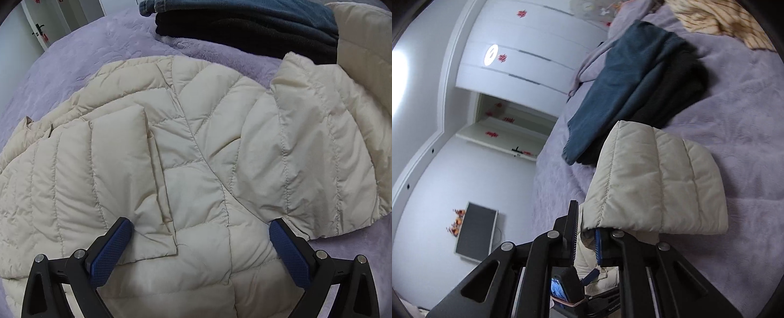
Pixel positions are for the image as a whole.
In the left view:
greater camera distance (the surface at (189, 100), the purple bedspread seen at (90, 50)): the purple bedspread seen at (90, 50)
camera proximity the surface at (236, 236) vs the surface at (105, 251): the surface at (105, 251)
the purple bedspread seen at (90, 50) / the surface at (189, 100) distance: 352 millimetres
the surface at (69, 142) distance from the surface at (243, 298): 182 millimetres
